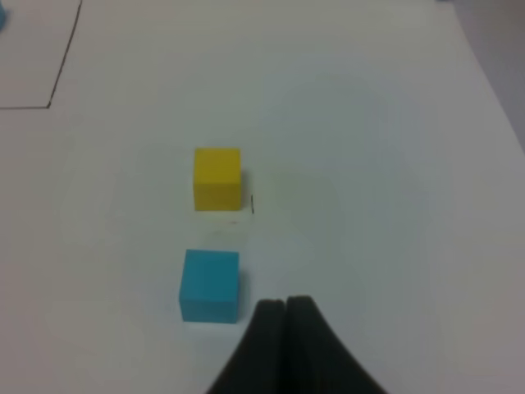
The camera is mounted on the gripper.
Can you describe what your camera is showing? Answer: A yellow block and a blue block sit on a pale, smooth surface with some thin black lines, and a dark pointed shape, likely part of my gripper, shows at the bottom.
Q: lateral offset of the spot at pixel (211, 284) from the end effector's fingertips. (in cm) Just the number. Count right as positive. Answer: -3.9
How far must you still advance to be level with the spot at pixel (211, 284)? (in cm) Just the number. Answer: 20.3
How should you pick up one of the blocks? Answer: Close your gripper gently on two opposite sides of the block and lift it straight up.
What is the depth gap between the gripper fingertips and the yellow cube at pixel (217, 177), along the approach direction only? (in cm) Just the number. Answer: 28.8
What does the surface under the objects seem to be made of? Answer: Something smooth and hard, perhaps laminate
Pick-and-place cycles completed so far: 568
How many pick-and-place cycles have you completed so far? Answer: I have completed 568 pick-and-place cycles so far.
